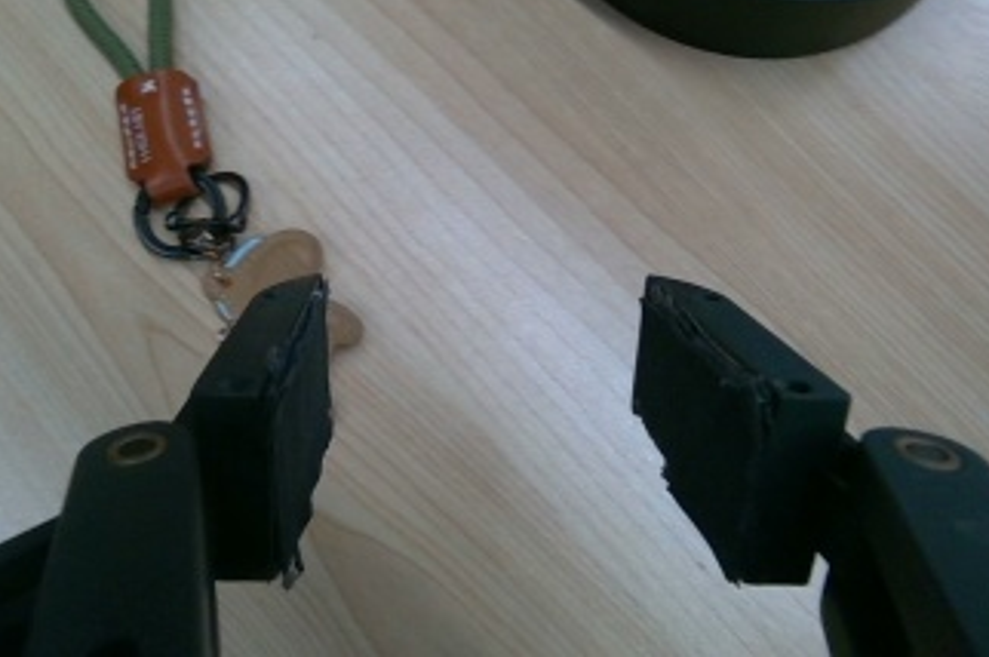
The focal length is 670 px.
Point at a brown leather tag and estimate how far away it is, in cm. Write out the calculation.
Pixel: (158, 96)
Edges: (154, 71), (175, 201)
Span in pixels = √((175 − 154)² + (201 − 71)²) = 132 px
Physical span ≈ 4.1 cm
Depth = focal length × physical span ÷ span in pixels = 670 × 4.1 ÷ 132 = 20.8 cm
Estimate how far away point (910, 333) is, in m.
0.195
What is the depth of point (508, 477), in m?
0.185
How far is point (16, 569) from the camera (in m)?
0.061
